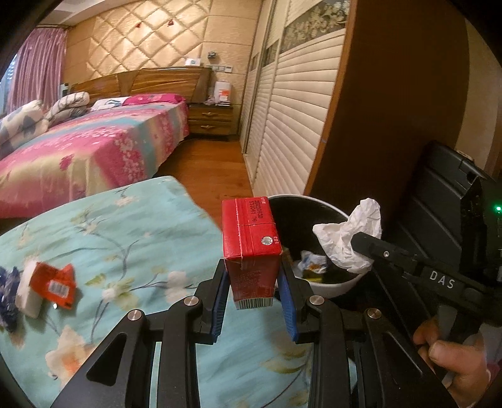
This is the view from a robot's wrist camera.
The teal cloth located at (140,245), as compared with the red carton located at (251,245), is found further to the left in the image.
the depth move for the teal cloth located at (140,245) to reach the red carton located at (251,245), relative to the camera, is closer
